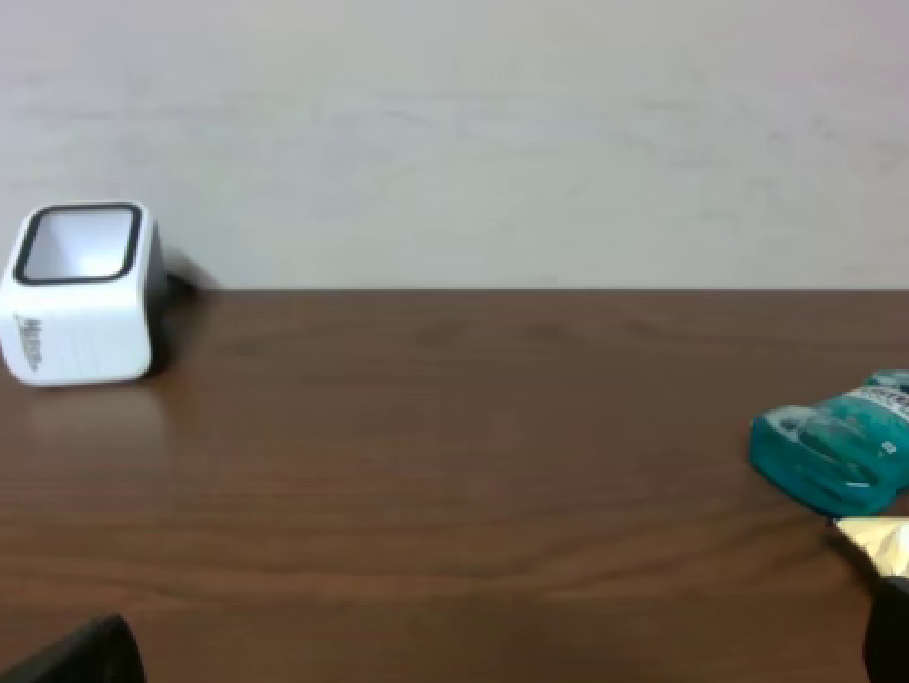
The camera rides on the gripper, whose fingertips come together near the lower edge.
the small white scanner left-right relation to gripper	Left
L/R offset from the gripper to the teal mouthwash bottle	Right by 18.8 centimetres
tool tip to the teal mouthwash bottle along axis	25.4 centimetres
